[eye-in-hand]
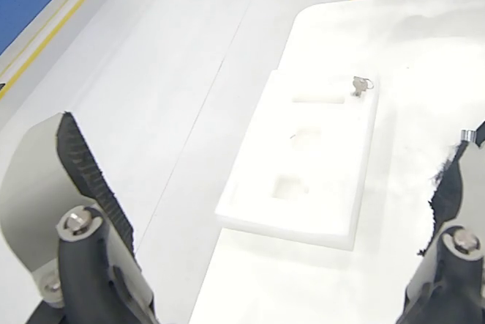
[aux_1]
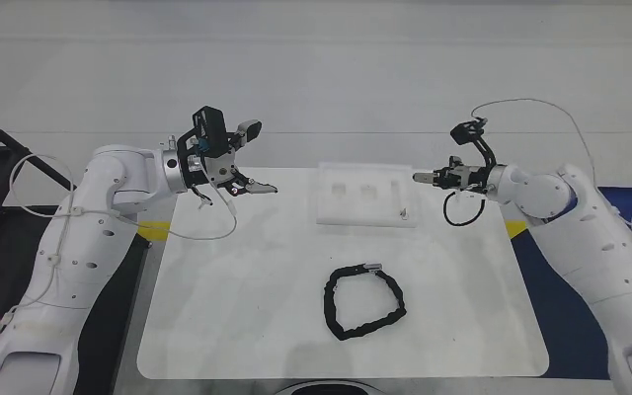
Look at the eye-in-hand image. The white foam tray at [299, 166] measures two hundred five millimetres across.
